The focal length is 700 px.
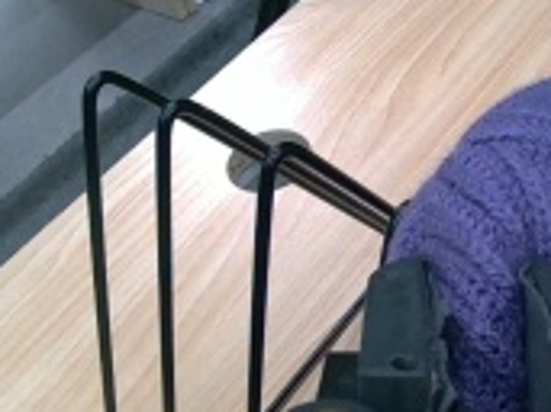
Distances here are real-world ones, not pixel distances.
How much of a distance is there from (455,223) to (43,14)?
179.2 cm

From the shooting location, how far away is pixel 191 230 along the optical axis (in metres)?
0.389

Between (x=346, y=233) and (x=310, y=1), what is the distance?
0.704 ft

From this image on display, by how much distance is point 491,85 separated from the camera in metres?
0.405

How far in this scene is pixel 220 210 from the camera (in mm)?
393

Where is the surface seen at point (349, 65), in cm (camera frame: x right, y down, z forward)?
(4.9, -8.8, 44.9)

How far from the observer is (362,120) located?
1.351 ft

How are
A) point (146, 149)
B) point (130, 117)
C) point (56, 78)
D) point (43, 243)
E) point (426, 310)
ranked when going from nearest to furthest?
point (426, 310)
point (43, 243)
point (146, 149)
point (130, 117)
point (56, 78)

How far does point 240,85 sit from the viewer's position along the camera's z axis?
1.514 feet

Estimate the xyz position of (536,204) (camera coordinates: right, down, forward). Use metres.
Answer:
(0.045, -0.001, 0.116)

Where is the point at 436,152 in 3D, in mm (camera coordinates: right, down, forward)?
(89, -29, 380)

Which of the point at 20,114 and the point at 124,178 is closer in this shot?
the point at 124,178

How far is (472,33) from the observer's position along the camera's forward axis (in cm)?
44.1

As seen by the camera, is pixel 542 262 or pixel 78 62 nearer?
pixel 542 262

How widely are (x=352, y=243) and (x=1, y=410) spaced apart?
182 mm

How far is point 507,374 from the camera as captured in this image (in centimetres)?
9.0

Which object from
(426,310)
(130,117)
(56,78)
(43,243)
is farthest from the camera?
(56,78)

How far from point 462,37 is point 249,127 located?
0.146m

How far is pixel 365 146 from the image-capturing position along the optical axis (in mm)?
398

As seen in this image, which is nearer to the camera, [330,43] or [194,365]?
[194,365]

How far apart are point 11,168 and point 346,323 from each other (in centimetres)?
121.9

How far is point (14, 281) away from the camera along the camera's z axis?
398 millimetres

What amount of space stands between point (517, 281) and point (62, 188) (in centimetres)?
131.8
